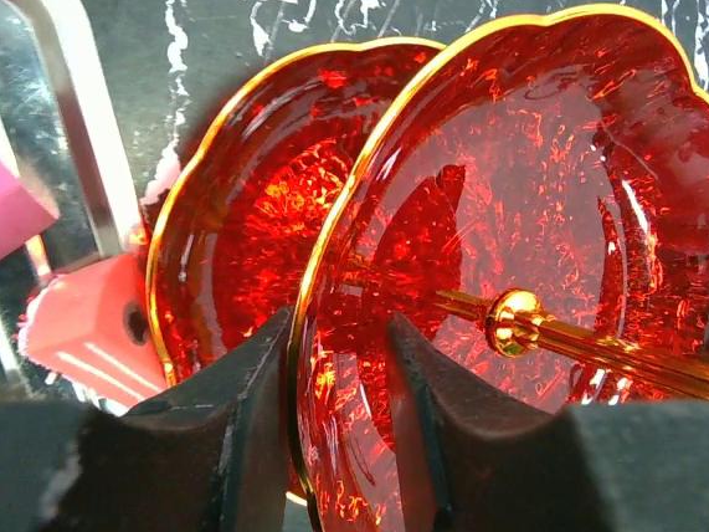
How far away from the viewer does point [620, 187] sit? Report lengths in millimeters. 207
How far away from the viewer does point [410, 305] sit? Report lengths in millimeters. 172
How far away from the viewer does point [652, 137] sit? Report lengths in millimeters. 193
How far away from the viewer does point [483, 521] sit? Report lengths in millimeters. 50
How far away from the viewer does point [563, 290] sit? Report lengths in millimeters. 210
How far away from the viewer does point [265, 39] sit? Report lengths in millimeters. 228
